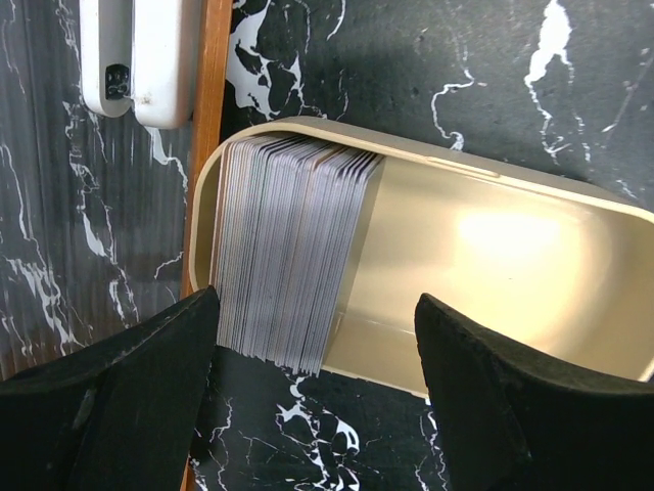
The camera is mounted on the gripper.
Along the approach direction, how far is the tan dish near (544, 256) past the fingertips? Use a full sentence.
Along where the gripper points, the separation between its tips and the tan dish is 3.4 cm.

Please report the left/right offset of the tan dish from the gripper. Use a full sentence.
Taken left-right from the claw, the tan dish is located 10.4 cm right.

